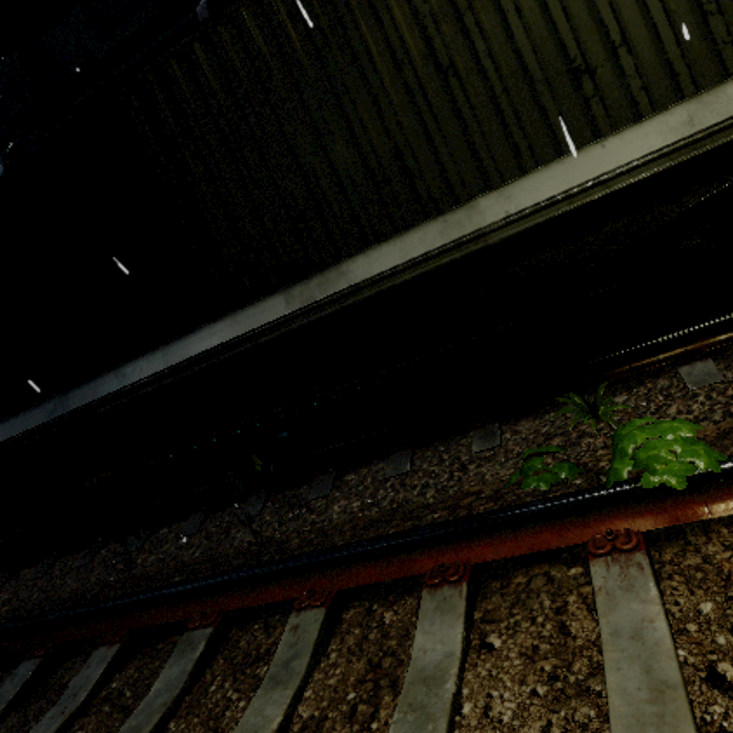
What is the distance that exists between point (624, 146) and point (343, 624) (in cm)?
357

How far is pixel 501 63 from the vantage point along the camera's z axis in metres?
4.02

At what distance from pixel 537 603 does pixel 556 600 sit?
0.27 ft

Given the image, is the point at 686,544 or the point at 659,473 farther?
the point at 686,544

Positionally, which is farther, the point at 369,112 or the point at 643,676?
the point at 369,112

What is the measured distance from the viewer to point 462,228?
4.30 metres

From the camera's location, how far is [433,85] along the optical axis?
4211mm

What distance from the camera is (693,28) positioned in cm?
362

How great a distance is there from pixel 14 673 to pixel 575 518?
380 cm

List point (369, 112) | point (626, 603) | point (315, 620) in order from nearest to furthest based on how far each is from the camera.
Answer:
1. point (626, 603)
2. point (315, 620)
3. point (369, 112)

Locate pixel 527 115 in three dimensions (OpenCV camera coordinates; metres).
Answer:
(1.22, -1.92, 4.08)

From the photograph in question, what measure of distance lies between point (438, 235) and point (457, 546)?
2.47 meters

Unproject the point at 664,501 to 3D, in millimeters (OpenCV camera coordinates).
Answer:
(1273, 558, 2482)

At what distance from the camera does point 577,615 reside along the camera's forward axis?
7.73ft

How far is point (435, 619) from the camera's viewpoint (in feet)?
8.45

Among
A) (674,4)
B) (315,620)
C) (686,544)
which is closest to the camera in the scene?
(686,544)

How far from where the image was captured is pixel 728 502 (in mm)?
2371

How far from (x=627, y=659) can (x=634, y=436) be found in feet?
2.68

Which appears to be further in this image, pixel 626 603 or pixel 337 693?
pixel 337 693

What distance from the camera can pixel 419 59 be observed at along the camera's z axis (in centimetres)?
418

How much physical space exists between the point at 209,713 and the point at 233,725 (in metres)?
0.24

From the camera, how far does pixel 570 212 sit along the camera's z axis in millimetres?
3987

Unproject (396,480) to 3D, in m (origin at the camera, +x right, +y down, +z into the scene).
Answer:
(0.24, 0.89, 4.62)
